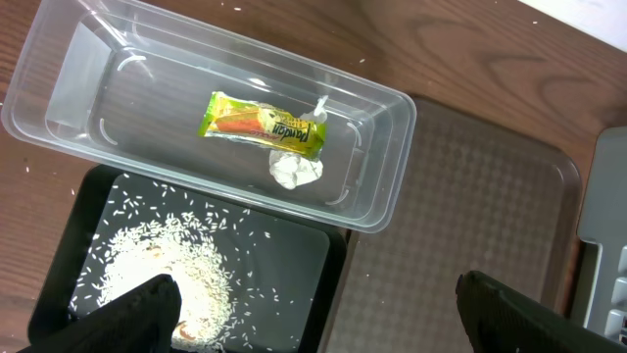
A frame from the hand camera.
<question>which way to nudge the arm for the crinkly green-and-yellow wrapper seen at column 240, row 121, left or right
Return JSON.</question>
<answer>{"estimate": "left"}</answer>
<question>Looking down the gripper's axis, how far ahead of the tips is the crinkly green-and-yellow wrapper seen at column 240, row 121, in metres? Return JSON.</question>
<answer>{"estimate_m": 0.257}</answer>
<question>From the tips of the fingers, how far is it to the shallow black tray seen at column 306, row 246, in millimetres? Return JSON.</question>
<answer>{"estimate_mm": 284}</answer>
